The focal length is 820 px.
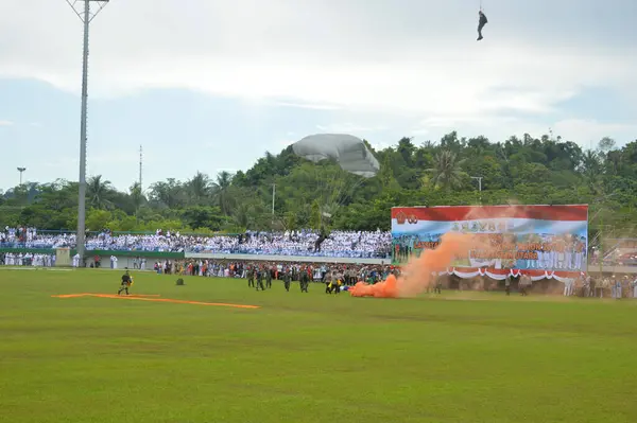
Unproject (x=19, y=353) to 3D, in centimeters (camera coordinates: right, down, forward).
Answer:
(-744, 354, 2033)

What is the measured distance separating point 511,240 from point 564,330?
26666mm

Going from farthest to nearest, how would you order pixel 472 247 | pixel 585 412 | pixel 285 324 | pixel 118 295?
pixel 472 247, pixel 118 295, pixel 285 324, pixel 585 412

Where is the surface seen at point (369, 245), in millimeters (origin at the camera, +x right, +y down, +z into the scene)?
(4660, 3075, 73938)

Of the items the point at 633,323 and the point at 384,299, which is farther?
the point at 384,299

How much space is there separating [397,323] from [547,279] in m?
26.1

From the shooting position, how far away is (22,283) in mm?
55875

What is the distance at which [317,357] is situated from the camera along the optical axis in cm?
2081

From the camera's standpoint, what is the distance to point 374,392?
15742mm

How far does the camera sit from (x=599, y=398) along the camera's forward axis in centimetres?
1550

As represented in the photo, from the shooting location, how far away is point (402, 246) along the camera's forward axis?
6081cm

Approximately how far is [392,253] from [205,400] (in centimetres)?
4754

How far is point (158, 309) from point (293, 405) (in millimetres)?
23279

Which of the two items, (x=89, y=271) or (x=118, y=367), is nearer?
(x=118, y=367)

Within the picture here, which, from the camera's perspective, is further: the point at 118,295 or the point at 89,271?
the point at 89,271

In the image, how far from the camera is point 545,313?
3778 centimetres

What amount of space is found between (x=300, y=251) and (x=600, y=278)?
3266 cm

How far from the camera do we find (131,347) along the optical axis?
22.1 metres

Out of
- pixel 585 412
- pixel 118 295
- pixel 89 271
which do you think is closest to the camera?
pixel 585 412

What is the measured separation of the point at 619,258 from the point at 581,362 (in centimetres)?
3842

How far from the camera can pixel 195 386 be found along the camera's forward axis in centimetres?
1603

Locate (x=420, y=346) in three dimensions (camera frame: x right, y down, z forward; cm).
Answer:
(299, 393, 2381)

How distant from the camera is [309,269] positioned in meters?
70.1
